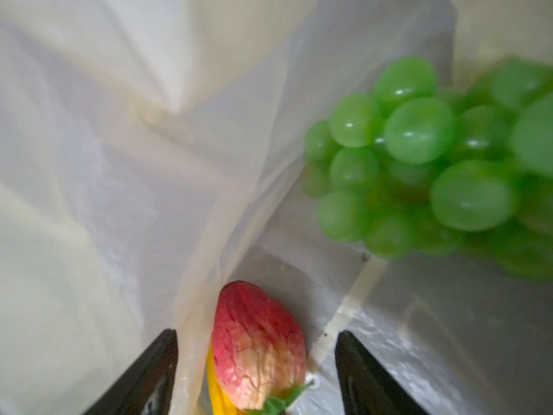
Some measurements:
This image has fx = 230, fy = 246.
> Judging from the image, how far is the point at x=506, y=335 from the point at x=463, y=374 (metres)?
about 0.022 m
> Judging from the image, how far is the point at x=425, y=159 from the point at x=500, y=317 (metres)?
about 0.074 m
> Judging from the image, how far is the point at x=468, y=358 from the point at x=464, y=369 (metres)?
about 0.004 m
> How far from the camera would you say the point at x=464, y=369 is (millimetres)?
about 104 mm
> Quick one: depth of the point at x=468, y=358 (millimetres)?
about 104 mm
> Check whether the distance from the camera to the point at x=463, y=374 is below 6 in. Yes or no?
yes
